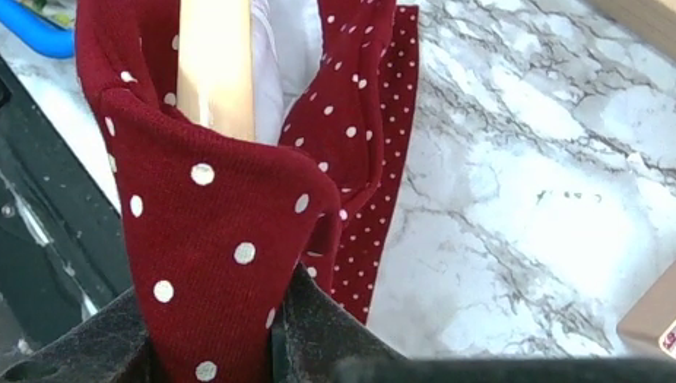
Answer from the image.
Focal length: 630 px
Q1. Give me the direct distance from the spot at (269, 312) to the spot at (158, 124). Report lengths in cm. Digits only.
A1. 3.1

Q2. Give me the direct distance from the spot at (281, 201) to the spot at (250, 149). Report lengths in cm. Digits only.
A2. 0.9

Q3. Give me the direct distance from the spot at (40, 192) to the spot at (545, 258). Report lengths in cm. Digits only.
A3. 40.7

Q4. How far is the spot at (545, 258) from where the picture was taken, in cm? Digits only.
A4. 45.7

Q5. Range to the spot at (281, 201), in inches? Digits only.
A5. 3.6

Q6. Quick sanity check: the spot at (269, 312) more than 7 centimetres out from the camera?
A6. Yes

